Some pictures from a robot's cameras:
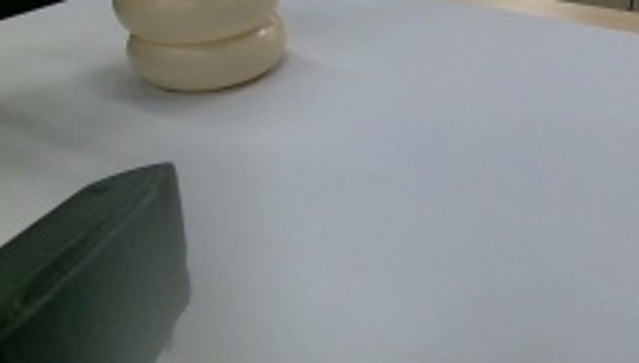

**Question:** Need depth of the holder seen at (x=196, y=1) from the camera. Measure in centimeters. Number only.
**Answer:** 37.8

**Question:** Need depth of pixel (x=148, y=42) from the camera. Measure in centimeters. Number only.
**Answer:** 40.2

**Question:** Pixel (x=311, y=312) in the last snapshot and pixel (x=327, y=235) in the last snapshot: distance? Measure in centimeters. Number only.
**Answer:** 4.6

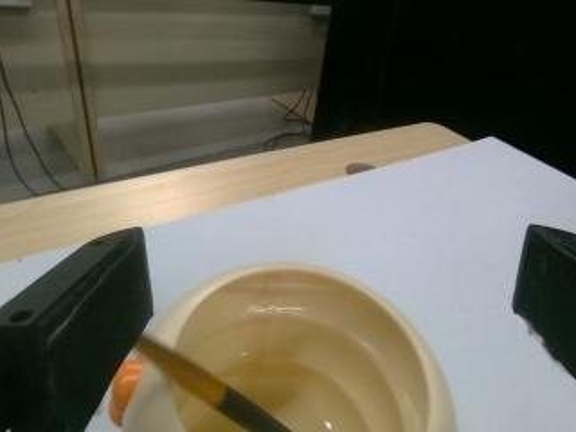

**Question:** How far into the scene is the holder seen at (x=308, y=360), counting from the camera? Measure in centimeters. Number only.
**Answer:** 18.1

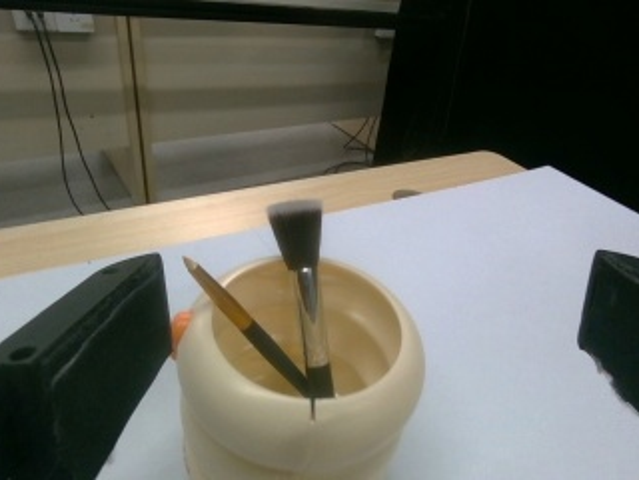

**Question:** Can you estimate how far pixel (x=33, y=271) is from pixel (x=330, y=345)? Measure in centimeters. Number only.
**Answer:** 24.7

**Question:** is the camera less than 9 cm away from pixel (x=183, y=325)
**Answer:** no

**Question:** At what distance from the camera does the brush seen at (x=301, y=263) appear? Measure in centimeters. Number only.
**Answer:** 19.4

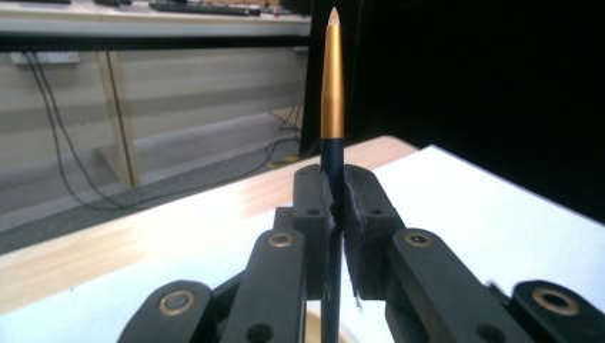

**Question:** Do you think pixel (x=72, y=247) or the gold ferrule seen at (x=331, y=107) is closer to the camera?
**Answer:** gold ferrule seen at (x=331, y=107)

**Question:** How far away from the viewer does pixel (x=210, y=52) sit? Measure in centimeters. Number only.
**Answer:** 140.2

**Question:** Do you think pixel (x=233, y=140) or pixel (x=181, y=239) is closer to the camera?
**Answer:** pixel (x=181, y=239)

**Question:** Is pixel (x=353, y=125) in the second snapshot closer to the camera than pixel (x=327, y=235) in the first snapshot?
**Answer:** no

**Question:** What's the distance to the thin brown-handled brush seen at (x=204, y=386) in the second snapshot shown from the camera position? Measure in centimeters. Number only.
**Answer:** 10.7

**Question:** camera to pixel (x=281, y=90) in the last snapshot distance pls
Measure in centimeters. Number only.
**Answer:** 180.2

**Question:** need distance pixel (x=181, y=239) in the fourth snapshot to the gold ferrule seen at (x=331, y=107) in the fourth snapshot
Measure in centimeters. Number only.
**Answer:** 31.7

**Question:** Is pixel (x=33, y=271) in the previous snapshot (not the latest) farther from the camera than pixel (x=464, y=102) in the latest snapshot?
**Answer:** no

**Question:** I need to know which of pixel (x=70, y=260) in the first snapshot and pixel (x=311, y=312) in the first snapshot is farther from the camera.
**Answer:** pixel (x=311, y=312) in the first snapshot

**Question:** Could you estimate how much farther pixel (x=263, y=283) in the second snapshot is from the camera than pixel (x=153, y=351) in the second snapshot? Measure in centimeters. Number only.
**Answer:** 4.0

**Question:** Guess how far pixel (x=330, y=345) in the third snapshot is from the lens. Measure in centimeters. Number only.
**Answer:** 24.3

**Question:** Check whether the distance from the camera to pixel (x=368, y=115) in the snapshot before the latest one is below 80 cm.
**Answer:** no

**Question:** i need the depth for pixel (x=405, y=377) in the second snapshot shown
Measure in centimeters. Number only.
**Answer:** 13.4

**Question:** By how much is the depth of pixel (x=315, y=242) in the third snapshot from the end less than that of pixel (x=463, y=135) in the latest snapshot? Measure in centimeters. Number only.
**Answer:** 75.2

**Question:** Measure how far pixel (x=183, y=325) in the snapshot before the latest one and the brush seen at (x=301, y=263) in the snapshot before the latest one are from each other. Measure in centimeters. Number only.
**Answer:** 5.6

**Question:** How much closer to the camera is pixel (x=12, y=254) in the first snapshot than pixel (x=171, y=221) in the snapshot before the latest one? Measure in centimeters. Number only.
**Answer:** 35.1

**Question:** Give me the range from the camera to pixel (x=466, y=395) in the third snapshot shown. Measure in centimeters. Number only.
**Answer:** 27.6

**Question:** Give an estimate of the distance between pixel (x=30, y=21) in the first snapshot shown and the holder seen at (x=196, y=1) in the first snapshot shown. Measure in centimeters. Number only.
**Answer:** 26.6

